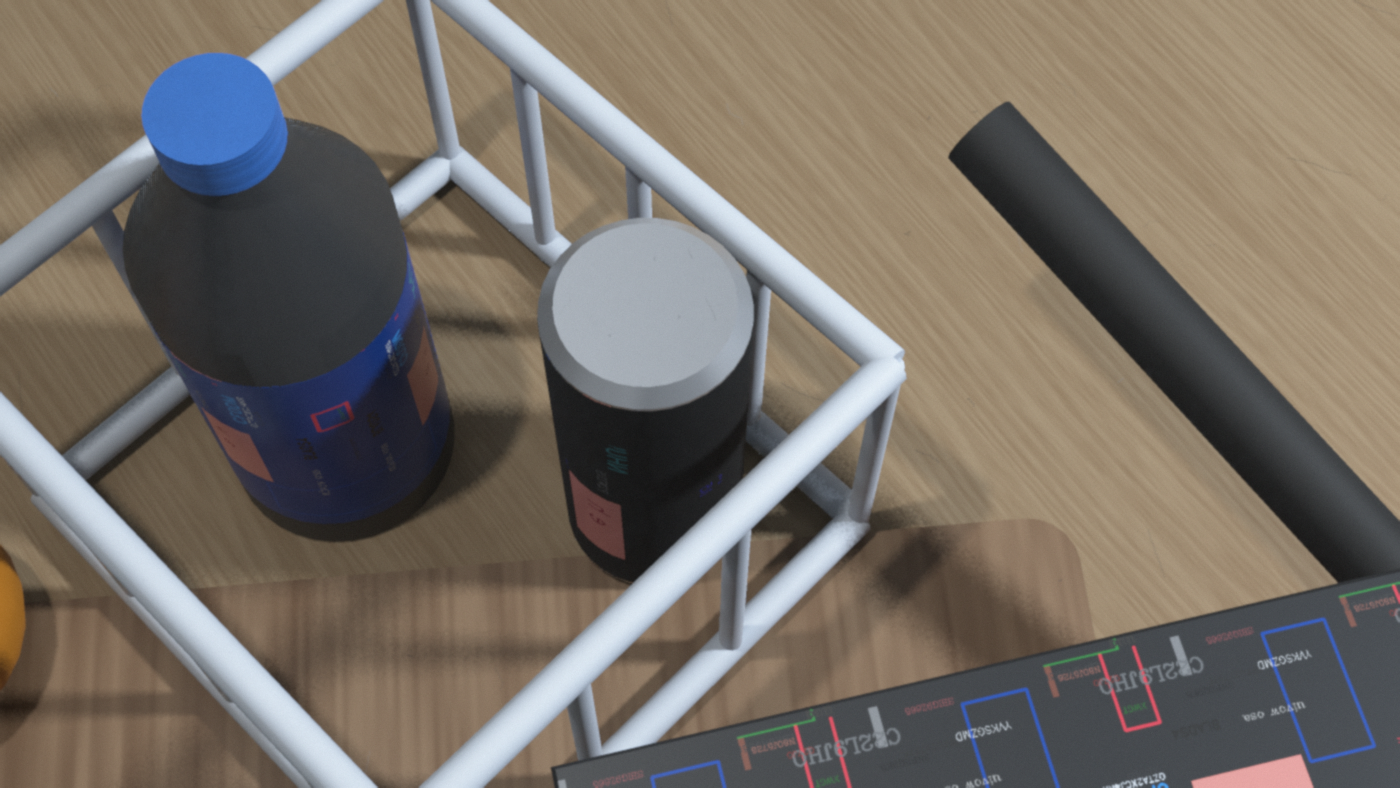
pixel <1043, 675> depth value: 332 mm
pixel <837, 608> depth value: 564 mm
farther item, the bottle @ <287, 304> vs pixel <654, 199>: pixel <654, 199>
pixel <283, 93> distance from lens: 643 mm
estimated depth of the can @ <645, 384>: 447 mm
